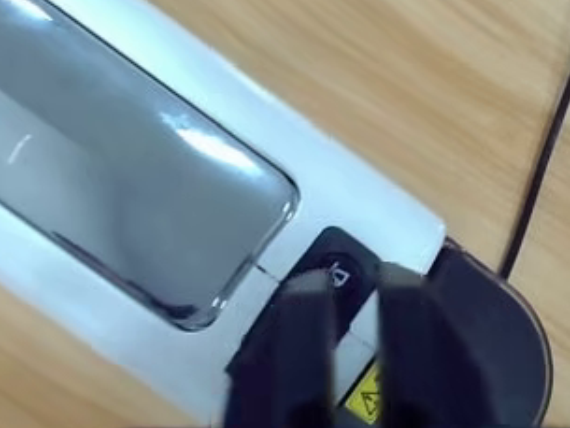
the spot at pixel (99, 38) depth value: 16.7 centimeters
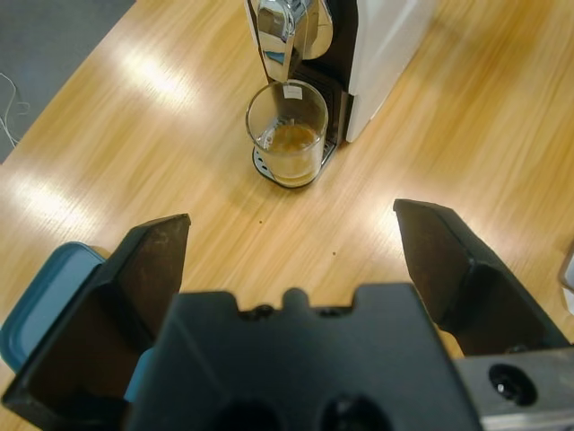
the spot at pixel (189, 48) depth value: 38.3 centimeters
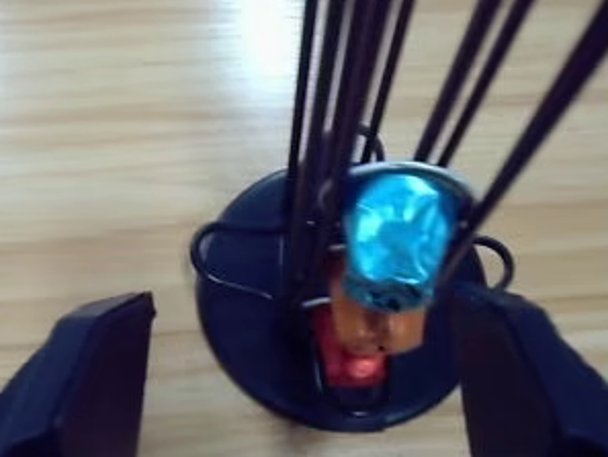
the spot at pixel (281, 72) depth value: 28.5 centimeters
